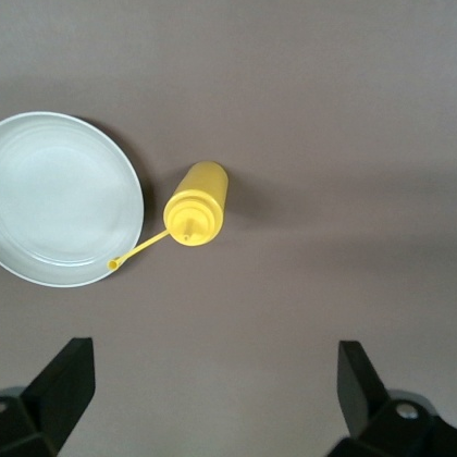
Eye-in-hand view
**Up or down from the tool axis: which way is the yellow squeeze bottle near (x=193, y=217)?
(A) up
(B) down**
(A)

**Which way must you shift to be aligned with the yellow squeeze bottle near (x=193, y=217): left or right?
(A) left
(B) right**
(A)

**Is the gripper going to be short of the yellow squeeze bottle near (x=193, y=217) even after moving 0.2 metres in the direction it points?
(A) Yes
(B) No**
(B)

